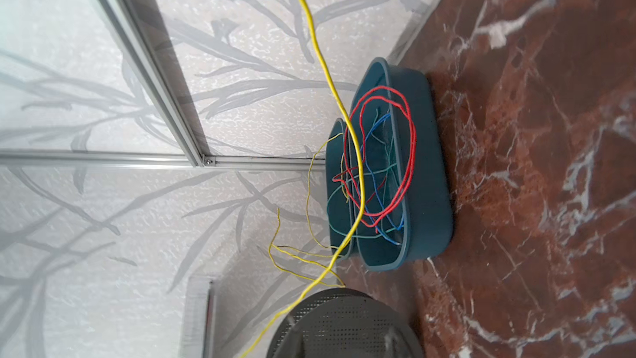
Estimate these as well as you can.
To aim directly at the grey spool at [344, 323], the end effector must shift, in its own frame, down.
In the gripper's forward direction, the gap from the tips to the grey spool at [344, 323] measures 17.7 centimeters.
